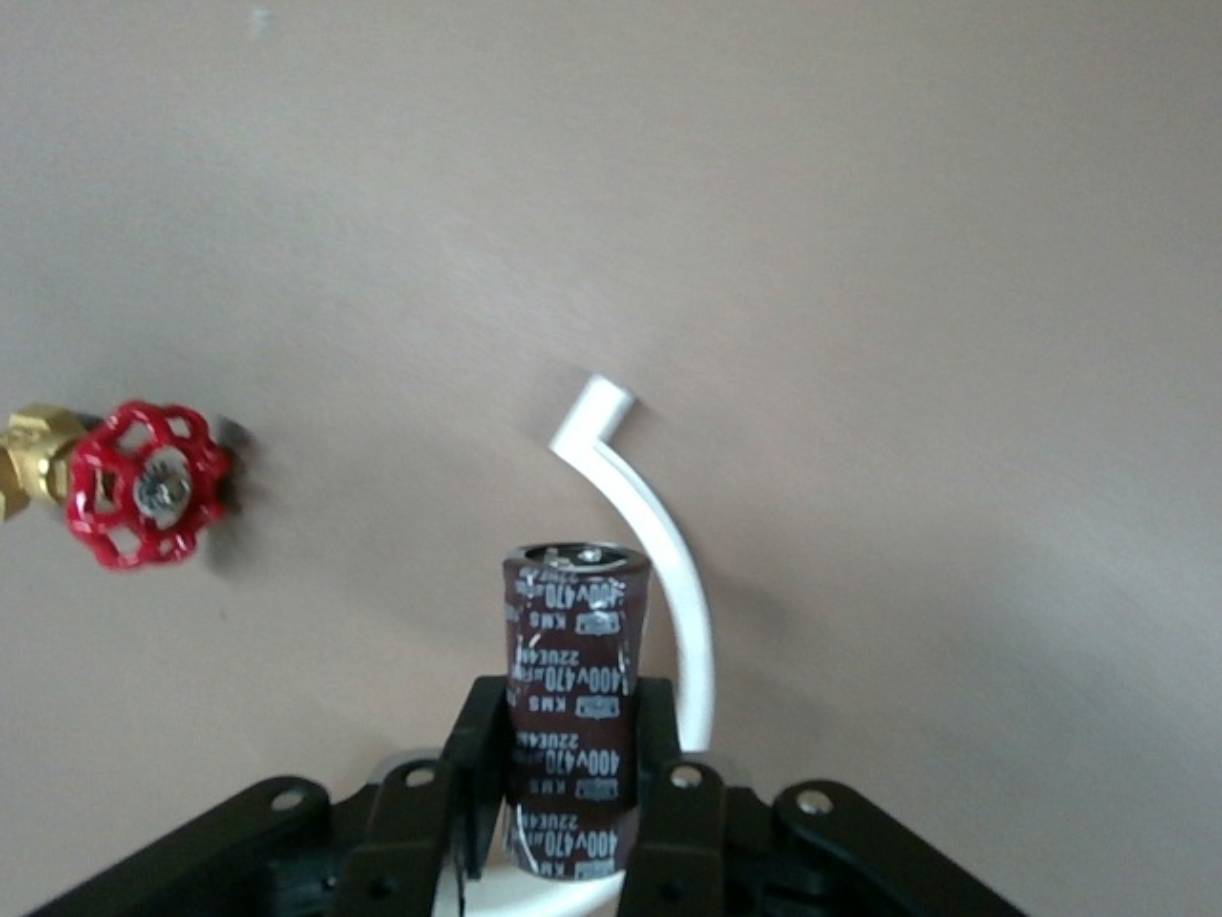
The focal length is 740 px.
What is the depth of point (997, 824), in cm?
22.3
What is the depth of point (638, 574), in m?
0.14
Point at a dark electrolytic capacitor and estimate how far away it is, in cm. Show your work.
Position in the image: (575, 597)
Edge pixels: (510, 711), (632, 711)
Span in the image = 632 − 510 = 122 px
Physical span ≈ 2.3 cm
Depth = focal length × physical span ÷ span in the image = 740 × 2.3 ÷ 122 = 14.0 cm
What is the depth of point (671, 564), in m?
0.21
